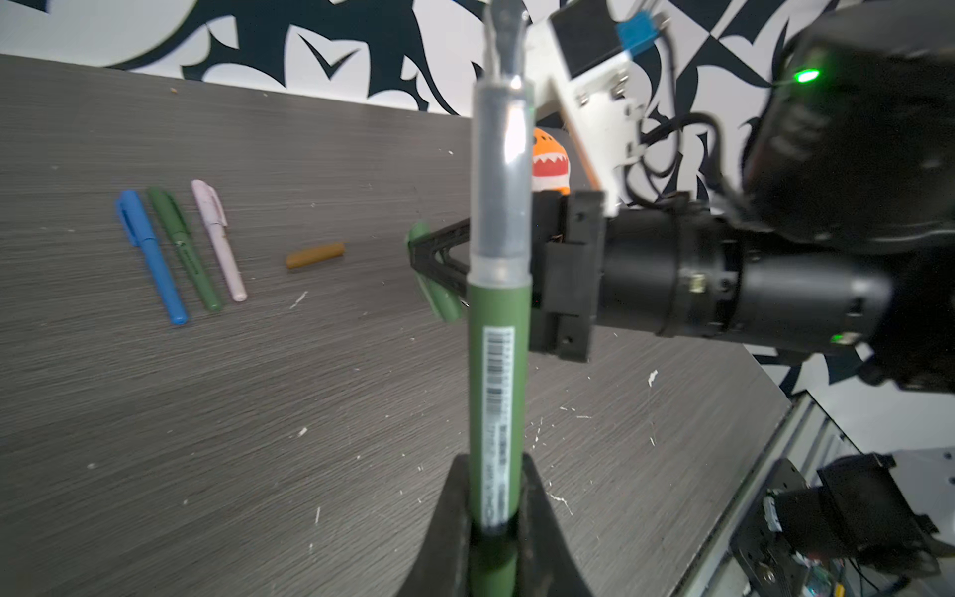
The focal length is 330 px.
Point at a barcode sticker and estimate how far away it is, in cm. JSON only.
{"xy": [499, 337], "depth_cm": 5.9}
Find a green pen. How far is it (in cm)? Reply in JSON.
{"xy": [164, 202], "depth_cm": 30.9}
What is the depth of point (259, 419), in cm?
25.7
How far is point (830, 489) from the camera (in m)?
0.349
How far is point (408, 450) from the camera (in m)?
0.288
